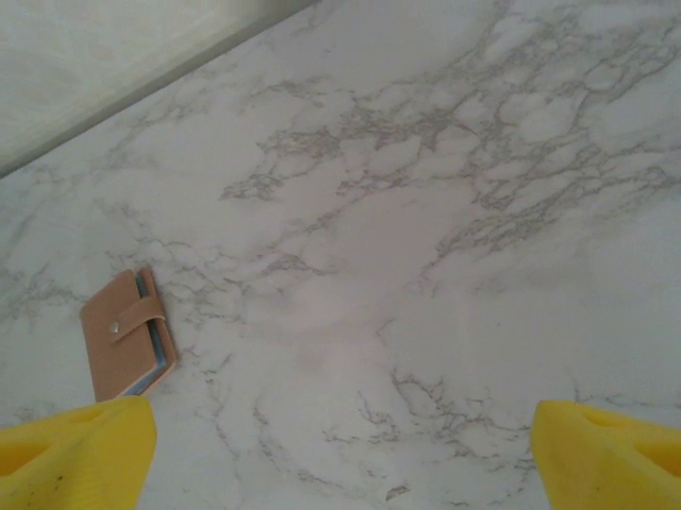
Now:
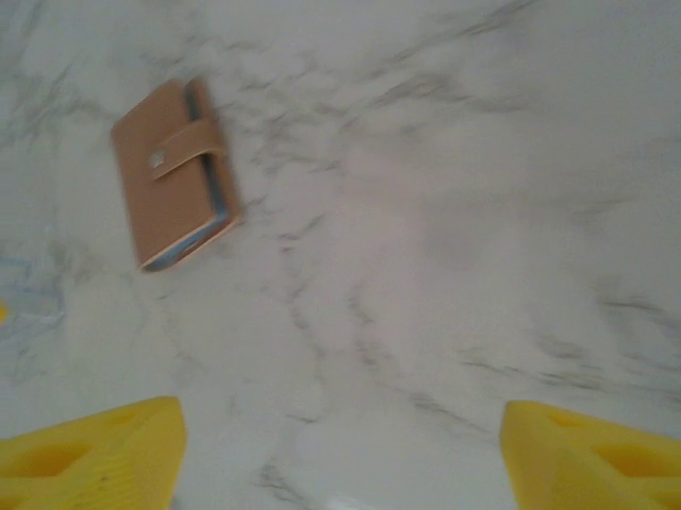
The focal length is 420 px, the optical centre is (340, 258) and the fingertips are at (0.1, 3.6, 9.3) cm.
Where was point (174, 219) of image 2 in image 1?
[127, 370]
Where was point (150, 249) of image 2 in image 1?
[109, 395]
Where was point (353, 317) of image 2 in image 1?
[256, 422]
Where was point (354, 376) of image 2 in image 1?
[259, 467]
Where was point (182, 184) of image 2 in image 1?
[134, 343]
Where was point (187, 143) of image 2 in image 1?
[138, 313]
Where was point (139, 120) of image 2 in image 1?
[103, 300]
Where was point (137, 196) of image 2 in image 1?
[99, 356]
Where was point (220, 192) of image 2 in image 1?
[162, 346]
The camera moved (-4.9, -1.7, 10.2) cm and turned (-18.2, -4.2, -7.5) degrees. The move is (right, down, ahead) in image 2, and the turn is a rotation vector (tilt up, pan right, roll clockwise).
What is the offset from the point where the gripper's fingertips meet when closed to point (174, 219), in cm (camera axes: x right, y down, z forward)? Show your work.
Match in image 1: (127, 370)
Lens distortion: small, but the parallax is too slight for a reliable depth
Depth by eye ≈ 23.9 cm
Right of the camera = (x - centre x) * depth / focal length = (174 - 340) * 23.9 / 420 = -9.4 cm
Down from the camera = (y - centre y) * depth / focal length = (219 - 258) * 23.9 / 420 = -2.2 cm
From the fingertips = (right, down, depth) - fingertips = (-9.4, -2.2, 23.9) - (0.1, 3.6, 9.3) = (-9.5, -5.8, 14.6) cm
Between the fingers? no
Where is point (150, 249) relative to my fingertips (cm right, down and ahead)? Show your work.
Match in image 1: (109, 395)
Lens distortion: small, but the parallax is too slight for a reliable depth
Depth by eye ≈ 24.8 cm
Right of the camera = (x - centre x) * depth / focal length = (150 - 340) * 24.8 / 420 = -11.2 cm
Down from the camera = (y - centre y) * depth / focal length = (249 - 258) * 24.8 / 420 = -0.5 cm
From the fingertips = (right, down, depth) - fingertips = (-11.2, -0.5, 24.8) - (0.1, 3.6, 9.3) = (-11.3, -4.1, 15.5) cm
Between the fingers? no
